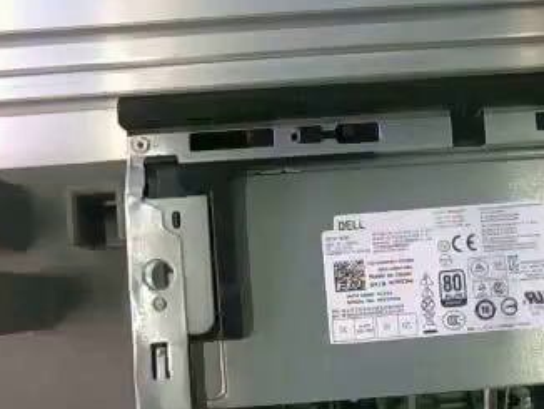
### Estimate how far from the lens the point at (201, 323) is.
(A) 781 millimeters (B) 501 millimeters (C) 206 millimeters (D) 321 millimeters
C

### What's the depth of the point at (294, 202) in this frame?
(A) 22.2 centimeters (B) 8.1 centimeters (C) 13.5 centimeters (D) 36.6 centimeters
A

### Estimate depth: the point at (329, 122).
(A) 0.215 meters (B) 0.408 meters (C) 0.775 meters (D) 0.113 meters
A

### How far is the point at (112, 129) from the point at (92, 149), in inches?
0.6 inches

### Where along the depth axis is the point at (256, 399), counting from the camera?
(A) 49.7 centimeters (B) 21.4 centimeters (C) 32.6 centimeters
B

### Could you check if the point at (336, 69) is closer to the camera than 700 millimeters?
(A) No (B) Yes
B

